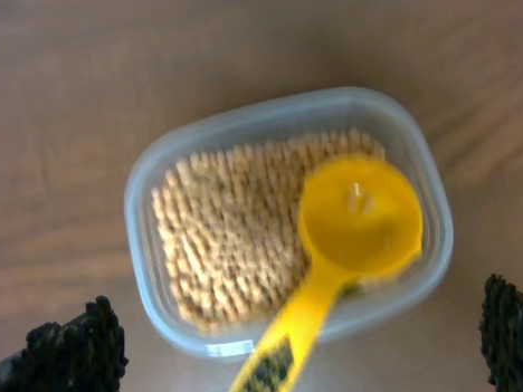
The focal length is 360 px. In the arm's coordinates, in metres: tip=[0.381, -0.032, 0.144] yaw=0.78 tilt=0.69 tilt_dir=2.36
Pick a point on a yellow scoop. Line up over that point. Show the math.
Yellow scoop: pixel (359, 208)
Spot straight below the gripper: (292, 317)
Offset right in the image ≈ 0.036 m
Offset up in the image ≈ 0.056 m
Image right, in the arm's axes = (cos(yaw), sin(yaw)) = (cos(0.78), sin(0.78)) = (0.711, 0.703)
Image up, in the arm's axes = (-sin(yaw), cos(yaw)) = (-0.703, 0.711)
Move = offset right · image right + offset up · image up = 0.036 · (0.711, 0.703) + 0.056 · (-0.703, 0.711) = (-0.014, 0.065) m
Goal = tip + move = (0.381, -0.032) + (-0.014, 0.065) = (0.367, 0.033) m
Distance to move = √((-0.014)² + 0.065²) = 0.066 m
Lined up before moving (within 0.02 m)? 0.066 ≥ 0.02, so no
